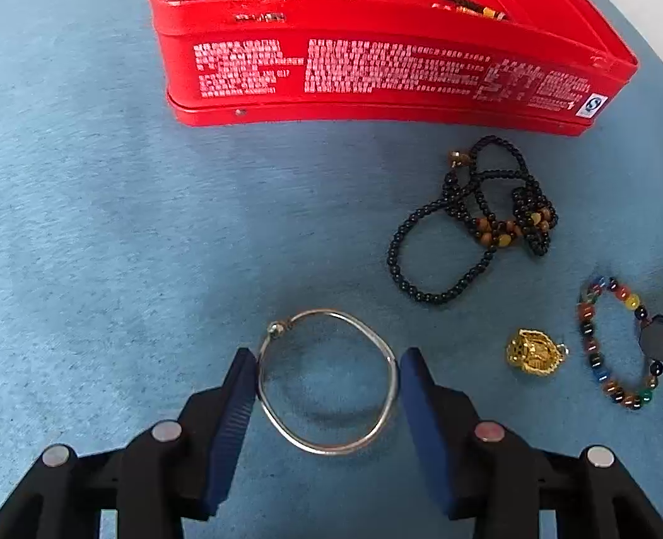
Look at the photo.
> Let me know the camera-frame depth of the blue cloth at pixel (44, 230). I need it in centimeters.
13.1
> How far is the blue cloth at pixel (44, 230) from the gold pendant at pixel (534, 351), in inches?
8.2
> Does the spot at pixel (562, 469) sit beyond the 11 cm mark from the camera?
No
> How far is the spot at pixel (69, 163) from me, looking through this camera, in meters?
0.145
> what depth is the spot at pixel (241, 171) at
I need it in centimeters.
15.4
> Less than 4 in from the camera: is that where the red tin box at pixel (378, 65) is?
No
